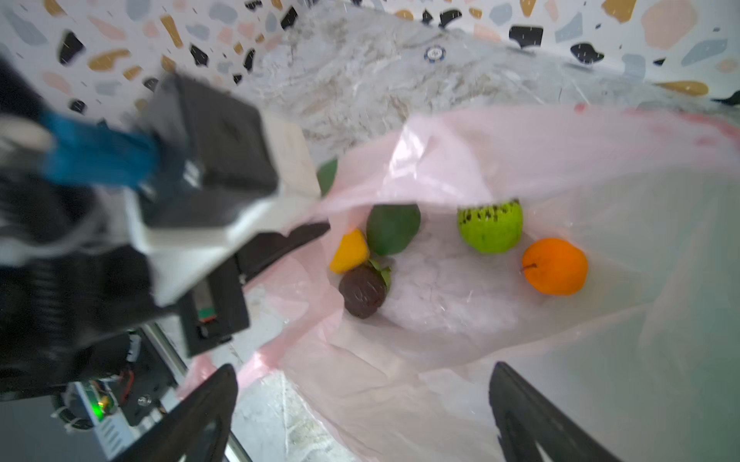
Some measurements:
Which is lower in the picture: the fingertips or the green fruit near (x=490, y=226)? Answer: The fingertips
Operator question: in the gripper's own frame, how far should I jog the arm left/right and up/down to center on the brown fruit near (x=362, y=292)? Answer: Right by 0.1 cm and down by 11.3 cm
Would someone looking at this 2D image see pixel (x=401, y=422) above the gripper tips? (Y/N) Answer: N
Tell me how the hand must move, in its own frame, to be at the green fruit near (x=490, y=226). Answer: Right by 14.6 cm, down by 4.2 cm and forward by 19.9 cm
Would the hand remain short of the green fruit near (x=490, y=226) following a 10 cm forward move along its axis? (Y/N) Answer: Y
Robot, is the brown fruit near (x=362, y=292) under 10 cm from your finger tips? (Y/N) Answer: N
